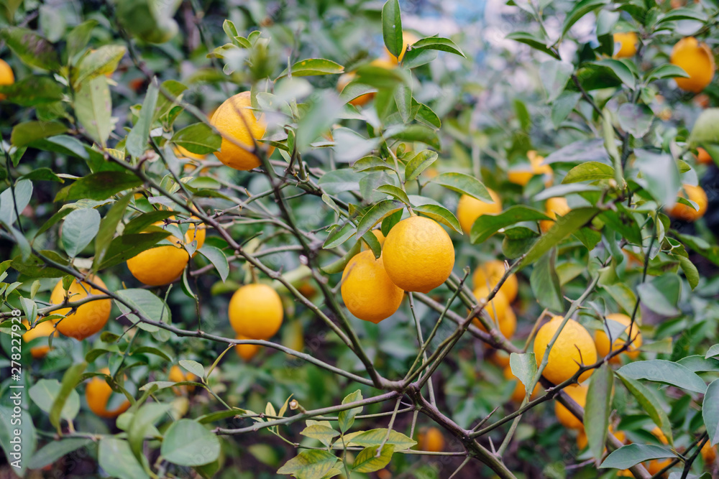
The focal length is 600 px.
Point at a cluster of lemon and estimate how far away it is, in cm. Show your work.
Position in the image: (397, 268)
Edges: (346, 306), (446, 231)
Size in pixels = √((446 − 346)² + (306 − 231)²) = 125 px
Actual size ≈ 11.5 cm
Distance = focal length × actual size / size in pixels = 600 × 11.5 / 125 = 55.2 cm
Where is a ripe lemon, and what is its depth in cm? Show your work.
Position in the image: (239, 132)
Edges: (235, 95), (241, 169)
Size in pixels = √((241 − 235)² + (169 − 95)²) = 74 px
Actual size ≈ 7.3 cm
Distance = focal length × actual size / size in pixels = 600 × 7.3 / 74 = 59.2 cm
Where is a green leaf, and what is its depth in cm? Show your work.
Position in the image: (598, 409)
Edges: (594, 458), (602, 364)
Size in pixels = √((602 − 594)² + (458 − 364)²) = 94 px
Actual size ≈ 7.5 cm
Distance = focal length × actual size / size in pixels = 600 × 7.5 / 94 = 47.9 cm
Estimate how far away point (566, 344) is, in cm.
62.0
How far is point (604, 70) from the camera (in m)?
0.738
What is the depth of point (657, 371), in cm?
55.2
